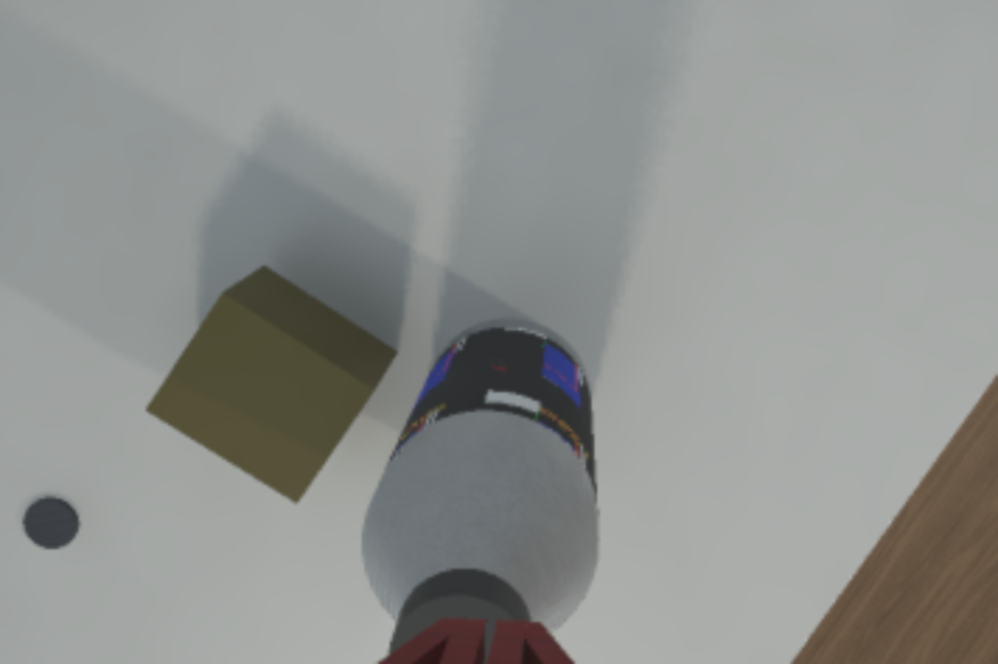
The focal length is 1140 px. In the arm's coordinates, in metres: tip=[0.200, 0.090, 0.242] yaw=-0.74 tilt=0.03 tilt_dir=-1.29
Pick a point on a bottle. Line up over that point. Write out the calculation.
Bottle: pixel (489, 488)
Going straight down, the gripper lands at: (550, 219)
Gap right in the image ≈ -0.011 m
Gap up in the image ≈ -0.046 m
Image right, in the arm's axes = (cos(yaw), sin(yaw)) = (cos(-0.74), sin(-0.74)) = (0.738, -0.674)
Image up, in the arm's axes = (-sin(yaw), cos(yaw)) = (0.674, 0.738)
Move = gap right × image right + gap up × image up = -0.011 × (0.738, -0.674) + (-0.046) × (0.674, 0.738) = (-0.039, -0.027) m
New position = tip + move = (0.200, 0.090) + (-0.039, -0.027) = (0.161, 0.063) m
Distance to move = √((-0.039)² + (-0.027)²) = 0.047 m
Already lined up (within 0.02 m)? 0.047 ≥ 0.02, so no
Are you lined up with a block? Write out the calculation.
Block: pixel (273, 382)
Going straight down, the gripper lands at: (550, 219)
Gap right in the image ≈ -0.087 m
Gap up in the image ≈ -0.051 m
Image right, in the arm's axes = (cos(yaw), sin(yaw)) = (cos(-0.74), sin(-0.74)) = (0.738, -0.674)
Image up, in the arm's axes = (-sin(yaw), cos(yaw)) = (0.674, 0.738)
Move = gap right × image right + gap up × image up = -0.087 × (0.738, -0.674) + (-0.051) × (0.674, 0.738) = (-0.099, 0.021) m
New position = tip + move = (0.200, 0.090) + (-0.099, 0.021) = (0.101, 0.111) m
Distance to move = √((-0.099)² + 0.021²) = 0.101 m
Lined up (within 0.02 m)? 0.101 ≥ 0.02, so no
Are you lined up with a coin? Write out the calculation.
Coin: pixel (51, 522)
Going straight down, the gripper lands at: (550, 219)
Gap right in the image ≈ -0.182 m
Gap up in the image ≈ -0.124 m
Image right, in the arm's axes = (cos(yaw), sin(yaw)) = (cos(-0.74), sin(-0.74)) = (0.738, -0.674)
Image up, in the arm's axes = (-sin(yaw), cos(yaw)) = (0.674, 0.738)
Move = gap right × image right + gap up × image up = -0.182 × (0.738, -0.674) + (-0.124) × (0.674, 0.738) = (-0.218, 0.031) m
New position = tip + move = (0.200, 0.090) + (-0.218, 0.031) = (-0.018, 0.121) m
Distance to move = √((-0.218)² + 0.031²) = 0.220 m
Lined up (within 0.02 m)? 0.220 ≥ 0.02, so no
